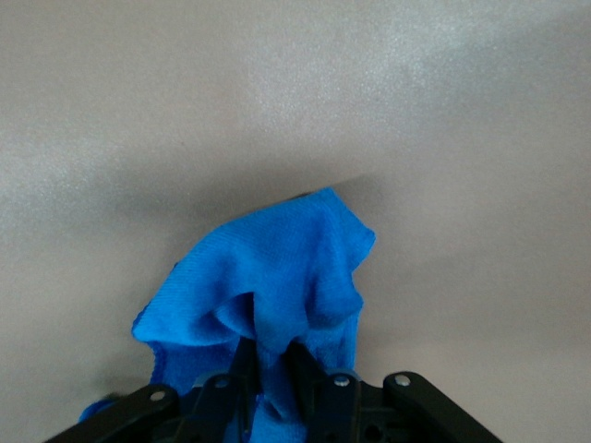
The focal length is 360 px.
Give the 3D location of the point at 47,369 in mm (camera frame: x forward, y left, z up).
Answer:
(166, 117, -69)

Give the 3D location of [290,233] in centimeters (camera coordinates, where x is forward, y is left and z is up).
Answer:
(13.6, 0.3, -0.4)

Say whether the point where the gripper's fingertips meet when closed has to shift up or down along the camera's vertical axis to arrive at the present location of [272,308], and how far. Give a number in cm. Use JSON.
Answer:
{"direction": "up", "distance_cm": 2.8}

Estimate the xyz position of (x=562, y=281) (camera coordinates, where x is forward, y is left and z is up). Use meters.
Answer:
(0.157, -0.117, -0.026)

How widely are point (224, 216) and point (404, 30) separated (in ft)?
0.326

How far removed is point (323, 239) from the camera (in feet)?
0.460

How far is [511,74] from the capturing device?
135 mm

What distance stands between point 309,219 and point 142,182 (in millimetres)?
69

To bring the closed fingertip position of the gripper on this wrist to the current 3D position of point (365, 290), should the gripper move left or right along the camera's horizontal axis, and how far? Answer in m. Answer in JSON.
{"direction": "right", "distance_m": 0.040}

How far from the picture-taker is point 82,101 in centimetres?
13.6

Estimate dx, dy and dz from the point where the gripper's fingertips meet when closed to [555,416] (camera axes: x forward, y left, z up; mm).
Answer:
(11, -138, -36)

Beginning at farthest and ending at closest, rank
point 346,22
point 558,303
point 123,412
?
point 558,303 → point 346,22 → point 123,412

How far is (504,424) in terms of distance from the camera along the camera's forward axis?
6.93 inches

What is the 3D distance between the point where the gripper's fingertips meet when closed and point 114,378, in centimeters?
7.7

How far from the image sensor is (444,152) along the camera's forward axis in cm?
14.2

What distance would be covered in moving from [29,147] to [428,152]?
15.9 centimetres

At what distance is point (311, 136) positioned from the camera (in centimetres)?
14.0

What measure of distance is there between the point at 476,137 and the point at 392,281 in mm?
68

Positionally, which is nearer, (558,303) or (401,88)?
(401,88)

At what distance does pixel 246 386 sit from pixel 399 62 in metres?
0.129

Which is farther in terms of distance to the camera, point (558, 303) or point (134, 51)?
point (558, 303)

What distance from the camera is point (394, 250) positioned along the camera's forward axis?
0.500ft

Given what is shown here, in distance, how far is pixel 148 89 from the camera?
0.136 m

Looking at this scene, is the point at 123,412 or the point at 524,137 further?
the point at 524,137

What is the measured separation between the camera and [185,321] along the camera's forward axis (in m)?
0.137

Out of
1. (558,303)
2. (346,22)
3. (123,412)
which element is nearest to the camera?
(123,412)
